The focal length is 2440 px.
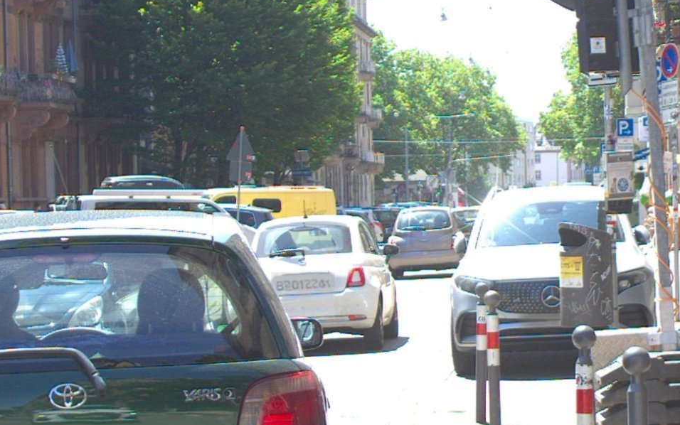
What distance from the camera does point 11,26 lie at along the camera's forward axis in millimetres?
77860

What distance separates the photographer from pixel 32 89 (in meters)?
75.0

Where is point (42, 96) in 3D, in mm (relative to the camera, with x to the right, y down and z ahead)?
(-9391, -3645, 76972)

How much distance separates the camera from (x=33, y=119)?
7723cm

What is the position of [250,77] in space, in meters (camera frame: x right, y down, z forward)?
(-2.94, -4.41, 79.65)

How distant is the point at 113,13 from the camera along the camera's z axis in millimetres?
80047

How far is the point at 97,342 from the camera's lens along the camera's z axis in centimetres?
794

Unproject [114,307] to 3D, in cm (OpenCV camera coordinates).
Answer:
(-74, 31, 801)

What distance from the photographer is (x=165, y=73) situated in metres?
78.9

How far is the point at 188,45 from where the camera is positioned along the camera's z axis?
78.5 m

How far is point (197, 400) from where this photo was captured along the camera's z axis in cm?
701

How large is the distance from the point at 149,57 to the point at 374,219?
2940 cm

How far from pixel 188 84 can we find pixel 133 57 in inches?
88.7

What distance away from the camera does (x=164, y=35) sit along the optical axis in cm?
7872
